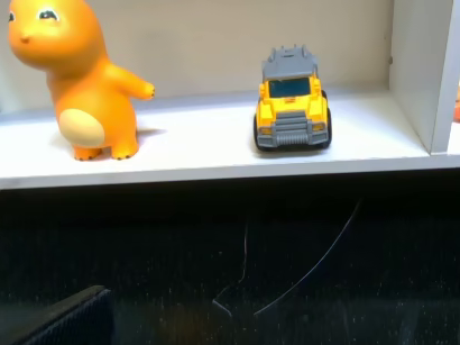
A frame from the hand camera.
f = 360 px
**Looking at the yellow truck, how wide is it?**
5.4 cm.

**Estimate the camera's range to the white shelf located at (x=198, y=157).**
32.0 cm.

